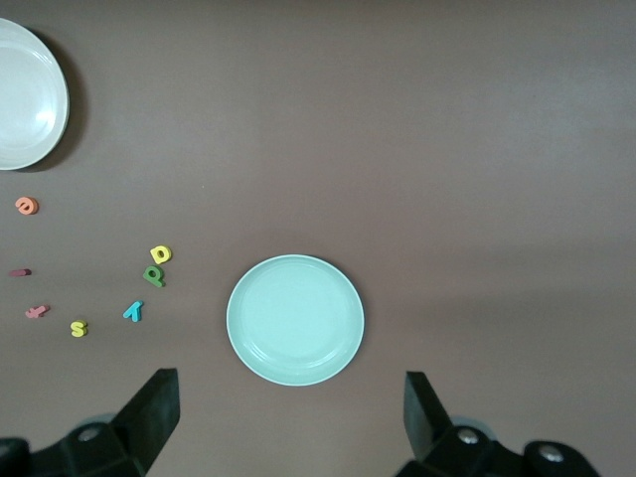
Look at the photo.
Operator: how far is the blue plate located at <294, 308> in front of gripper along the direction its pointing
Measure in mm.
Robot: 399 mm.
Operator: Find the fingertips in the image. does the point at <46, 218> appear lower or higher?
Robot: Higher.
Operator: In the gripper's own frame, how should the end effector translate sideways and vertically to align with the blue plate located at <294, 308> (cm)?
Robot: Left: 2.4 cm, down: 8.8 cm.
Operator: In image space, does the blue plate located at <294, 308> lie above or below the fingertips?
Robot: Above.
